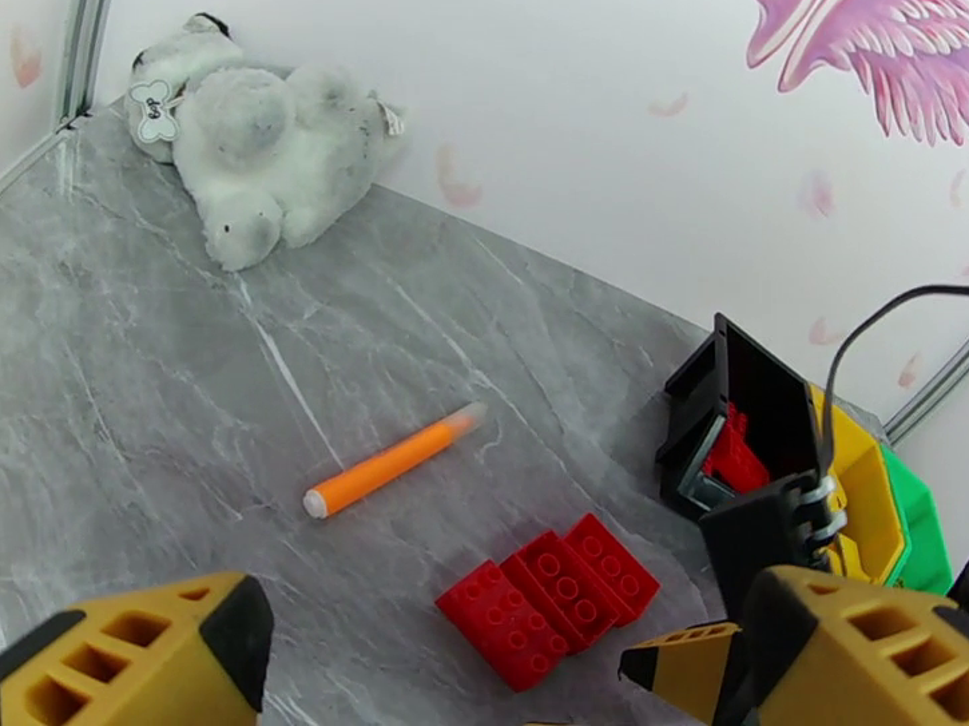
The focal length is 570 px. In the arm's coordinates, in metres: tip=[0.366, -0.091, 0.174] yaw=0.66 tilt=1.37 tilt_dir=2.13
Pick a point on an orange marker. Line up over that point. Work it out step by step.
Orange marker: at (368, 476)
Where the gripper would land: (327, 714)
Error right in the image ≈ -0.001 m
Error up in the image ≈ 0.125 m
Image right, in the arm's axes = (cos(yaw), sin(yaw)) = (cos(0.66), sin(0.66)) = (0.790, 0.613)
Image up, in the arm's axes = (-sin(yaw), cos(yaw)) = (-0.613, 0.790)
Move = error right × image right + error up × image up = -0.001 × (0.790, 0.613) + 0.125 × (-0.613, 0.790) = (-0.077, 0.098) m
Target = tip + move = (0.366, -0.091) + (-0.077, 0.098) = (0.289, 0.007) m
Distance to move = √((-0.077)² + 0.098²) = 0.125 m
Lined up before the move (within 0.02 m)? 0.125 ≥ 0.02, so no
